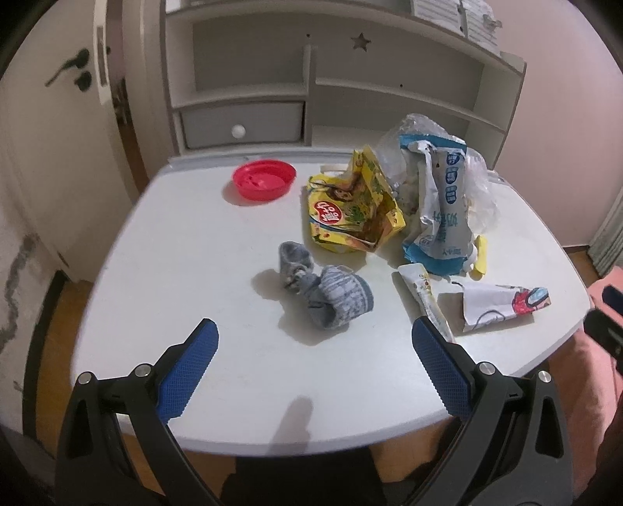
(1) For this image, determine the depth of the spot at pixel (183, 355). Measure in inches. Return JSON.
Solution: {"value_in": 2.9}
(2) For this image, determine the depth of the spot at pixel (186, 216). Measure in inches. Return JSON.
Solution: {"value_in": 10.6}
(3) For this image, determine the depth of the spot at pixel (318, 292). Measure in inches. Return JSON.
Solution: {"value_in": 6.8}
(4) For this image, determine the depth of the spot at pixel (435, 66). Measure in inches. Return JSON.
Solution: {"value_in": 15.7}
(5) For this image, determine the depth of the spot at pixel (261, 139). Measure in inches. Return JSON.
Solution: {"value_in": 16.2}
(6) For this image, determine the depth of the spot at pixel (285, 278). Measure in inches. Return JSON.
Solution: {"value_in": 7.8}
